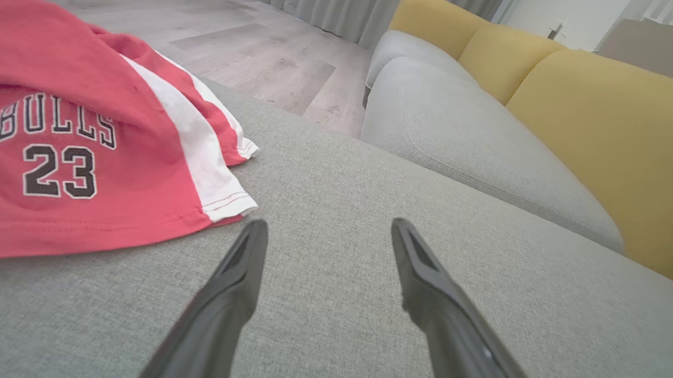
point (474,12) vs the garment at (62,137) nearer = garment at (62,137)
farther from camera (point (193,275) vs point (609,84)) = point (609,84)
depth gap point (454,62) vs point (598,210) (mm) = 1311
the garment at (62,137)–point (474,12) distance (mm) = 3847
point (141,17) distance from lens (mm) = 1648
